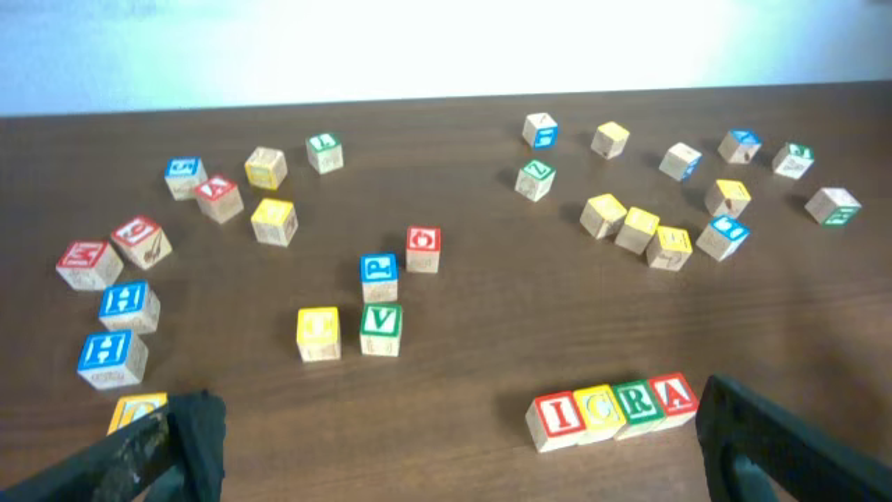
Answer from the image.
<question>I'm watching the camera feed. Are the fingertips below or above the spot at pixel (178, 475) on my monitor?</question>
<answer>above</answer>
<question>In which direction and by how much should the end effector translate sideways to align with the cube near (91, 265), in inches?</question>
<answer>left: 11.5</answer>
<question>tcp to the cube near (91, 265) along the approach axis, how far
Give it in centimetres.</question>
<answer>25.5</answer>
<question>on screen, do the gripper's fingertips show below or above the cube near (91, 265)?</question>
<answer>below</answer>
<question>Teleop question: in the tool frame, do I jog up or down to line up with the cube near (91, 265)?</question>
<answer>down</answer>
